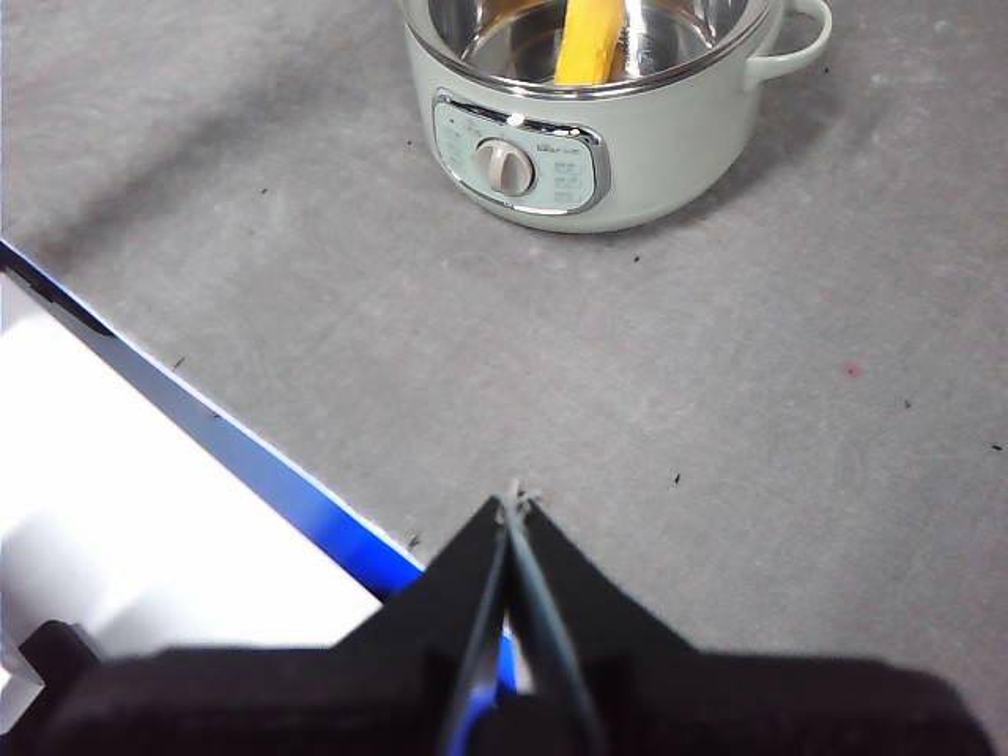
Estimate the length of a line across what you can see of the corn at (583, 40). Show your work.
Actual span ≈ 4.0 cm
Endpoints: (562, 37), (616, 47)
Apparent span = √((616 - 562)² + (47 - 37)²) = 55 px
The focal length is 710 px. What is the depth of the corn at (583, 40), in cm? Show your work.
Depth = focal length · actual span / apparent span = 710 · 4.0 / 55 = 51.6 cm
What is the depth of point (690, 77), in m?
0.398
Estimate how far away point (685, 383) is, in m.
0.453
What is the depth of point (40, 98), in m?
0.633
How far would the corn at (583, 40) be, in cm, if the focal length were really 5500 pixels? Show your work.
Depth = focal length · actual span / apparent span = 5500 · 4.0 / 55 = 400.0 cm
